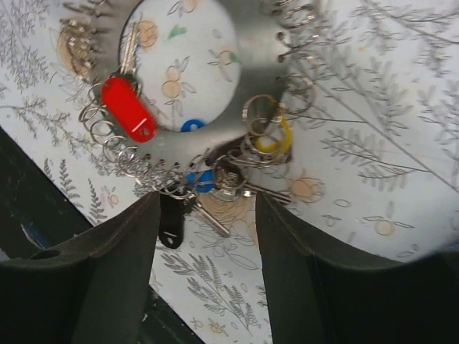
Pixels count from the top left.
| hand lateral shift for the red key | Left by 59 mm. |
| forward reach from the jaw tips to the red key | 82 mm. |
